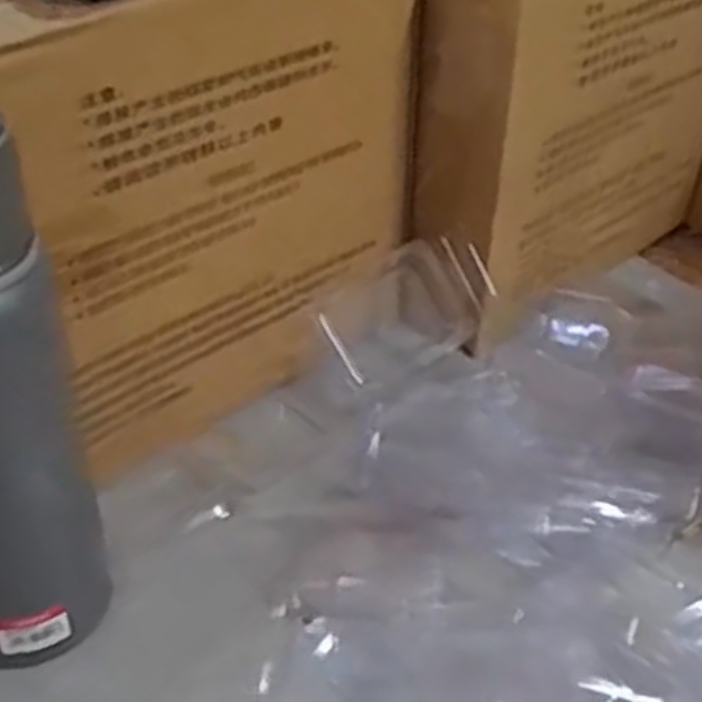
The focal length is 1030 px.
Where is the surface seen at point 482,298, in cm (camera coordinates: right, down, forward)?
(8.9, -3.6, 69.2)

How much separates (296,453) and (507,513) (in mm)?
135

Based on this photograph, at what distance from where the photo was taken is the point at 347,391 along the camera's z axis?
67.8 centimetres

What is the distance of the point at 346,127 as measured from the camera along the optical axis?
0.615 m

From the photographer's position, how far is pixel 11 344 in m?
0.434

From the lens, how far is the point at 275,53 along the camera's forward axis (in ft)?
1.812

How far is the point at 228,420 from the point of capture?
2.201 ft

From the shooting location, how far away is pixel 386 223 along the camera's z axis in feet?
2.244

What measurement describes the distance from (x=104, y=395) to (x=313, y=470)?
0.429 feet

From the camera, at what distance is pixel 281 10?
53.9 centimetres

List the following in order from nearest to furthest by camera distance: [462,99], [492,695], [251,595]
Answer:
[492,695] < [251,595] < [462,99]

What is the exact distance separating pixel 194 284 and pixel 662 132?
0.379m

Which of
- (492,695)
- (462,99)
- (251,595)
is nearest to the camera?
(492,695)

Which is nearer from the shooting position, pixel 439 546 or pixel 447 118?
pixel 439 546

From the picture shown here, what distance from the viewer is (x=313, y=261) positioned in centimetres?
65.8

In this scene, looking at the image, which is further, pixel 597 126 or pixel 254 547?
pixel 597 126

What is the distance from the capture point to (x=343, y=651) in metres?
0.528

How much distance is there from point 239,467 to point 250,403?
62 millimetres

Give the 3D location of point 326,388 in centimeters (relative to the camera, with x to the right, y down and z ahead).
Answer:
(-1.6, 2.5, 68.3)

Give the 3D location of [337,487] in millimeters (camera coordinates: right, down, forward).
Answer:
(-8, 82, 619)

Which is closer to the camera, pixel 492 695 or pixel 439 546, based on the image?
pixel 492 695

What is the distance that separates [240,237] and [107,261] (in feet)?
0.295

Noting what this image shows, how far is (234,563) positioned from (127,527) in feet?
0.200
